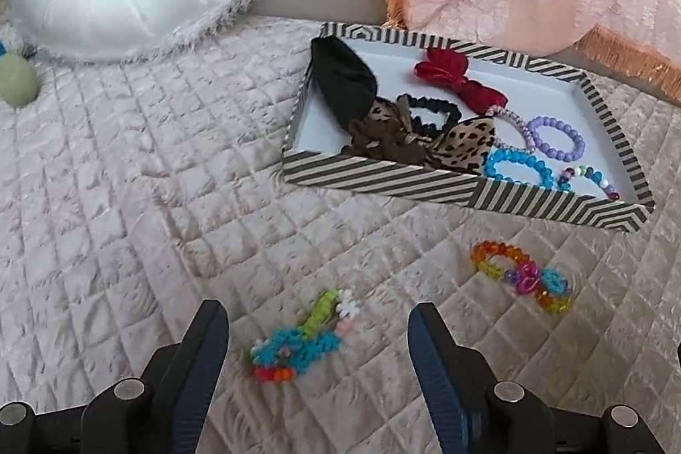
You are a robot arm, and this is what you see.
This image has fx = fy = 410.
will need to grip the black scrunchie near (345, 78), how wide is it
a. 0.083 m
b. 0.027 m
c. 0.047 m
c
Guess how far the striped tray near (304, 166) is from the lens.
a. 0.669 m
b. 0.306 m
b
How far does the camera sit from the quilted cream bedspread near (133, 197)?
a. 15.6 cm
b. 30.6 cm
b
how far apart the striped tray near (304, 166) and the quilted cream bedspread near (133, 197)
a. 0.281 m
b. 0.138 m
b
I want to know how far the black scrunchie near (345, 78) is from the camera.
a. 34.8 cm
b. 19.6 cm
a
